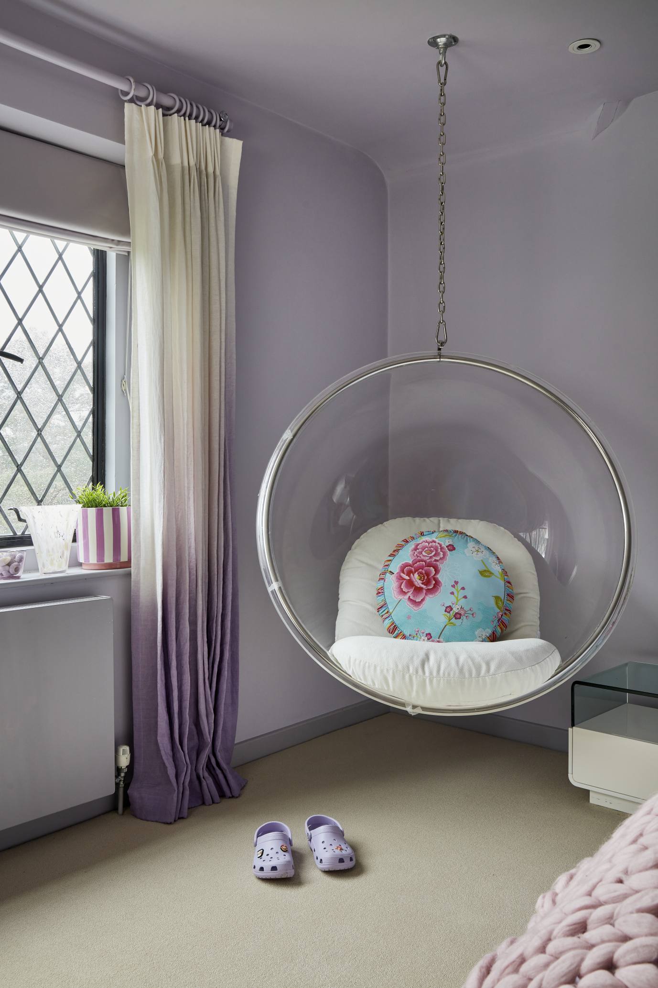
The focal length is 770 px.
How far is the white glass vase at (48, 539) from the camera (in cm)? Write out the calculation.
Edge pixels: (48, 505), (48, 574)
True size parallel to the image plane ≈ 21.7 cm
Size in the image = 574 - 505 = 69 px
Depth = focal length * true size / size in the image = 770 * 21.7 / 69 = 242.2 cm
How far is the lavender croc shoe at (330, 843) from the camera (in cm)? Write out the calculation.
Edge pixels: (319, 814), (339, 870)
True size parallel to the image plane ≈ 16.8 cm
Size in the image = sqrt((339 - 319)^2 + (870 - 814)^2) = 59 px
Depth = focal length * true size / size in the image = 770 * 16.8 / 59 = 219.3 cm
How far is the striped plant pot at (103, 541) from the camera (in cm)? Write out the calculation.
Edge pixels: (104, 507), (104, 569)
True size parallel to the image plane ≈ 20.5 cm
Size in the image = 569 - 507 = 62 px
Depth = focal length * true size / size in the image = 770 * 20.5 / 62 = 254.6 cm
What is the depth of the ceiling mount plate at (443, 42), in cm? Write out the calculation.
Edge pixels: (427, 43), (459, 40)
True size parallel to the image plane ≈ 9.9 cm
Size in the image = sqrt((459 - 427)^2 + (43 - 40)^2) = 32 px
Depth = focal length * true size / size in the image = 770 * 9.9 / 32 = 238.2 cm
